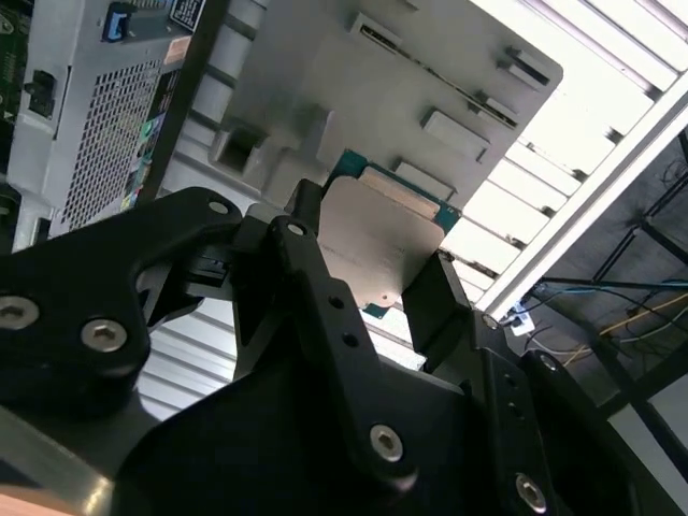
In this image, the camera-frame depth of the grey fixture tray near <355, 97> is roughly 333 mm.
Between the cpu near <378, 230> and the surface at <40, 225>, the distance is 200 mm.
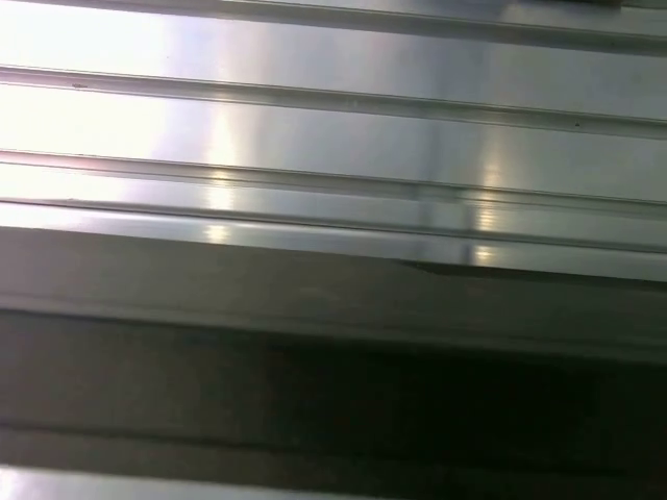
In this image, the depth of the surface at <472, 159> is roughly 204 mm.
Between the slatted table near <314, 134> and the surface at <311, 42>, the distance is 45 mm.
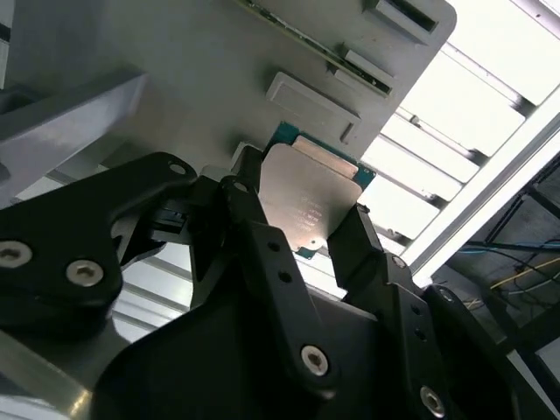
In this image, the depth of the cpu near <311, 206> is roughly 143 mm.
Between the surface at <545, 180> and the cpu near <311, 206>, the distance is 1294 mm.
